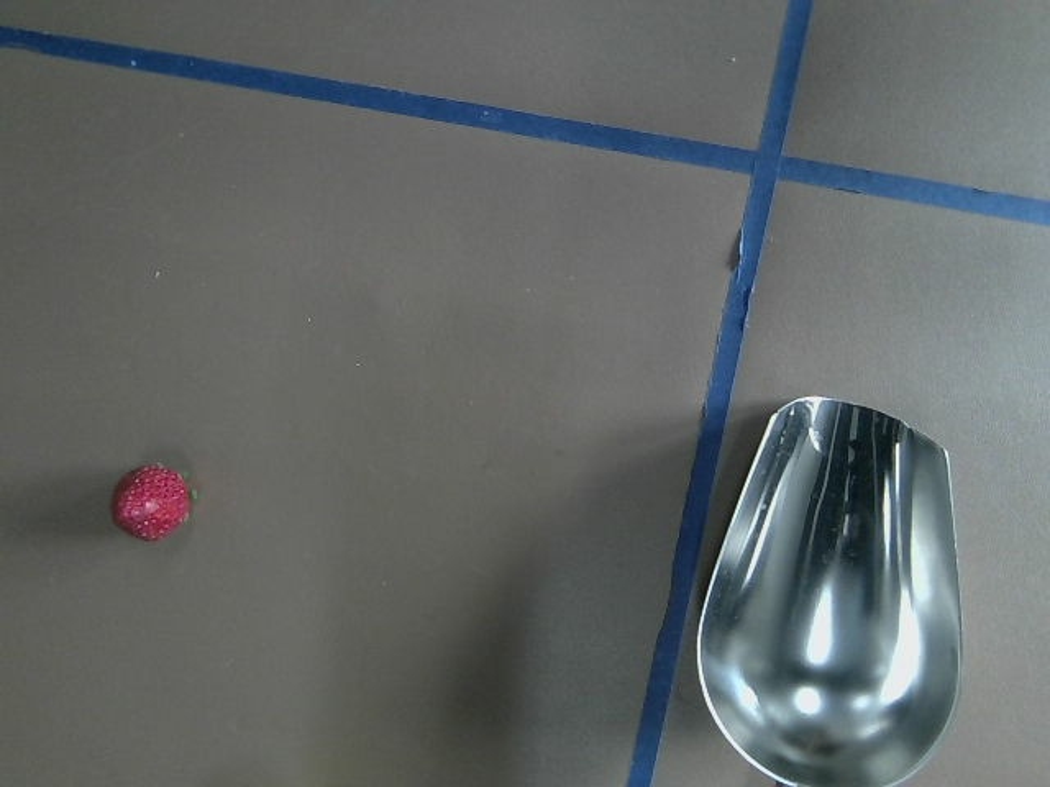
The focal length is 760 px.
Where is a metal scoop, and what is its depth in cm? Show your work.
Position in the image: (829, 648)
Edge pixels: (709, 591), (957, 591)
Size in the image = 957 - 709 = 248 px
True size ≈ 9.4 cm
Depth = focal length × true size / size in the image = 760 × 9.4 / 248 = 28.8 cm
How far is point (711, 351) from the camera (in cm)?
32.1
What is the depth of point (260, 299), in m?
0.338
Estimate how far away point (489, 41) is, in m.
0.328
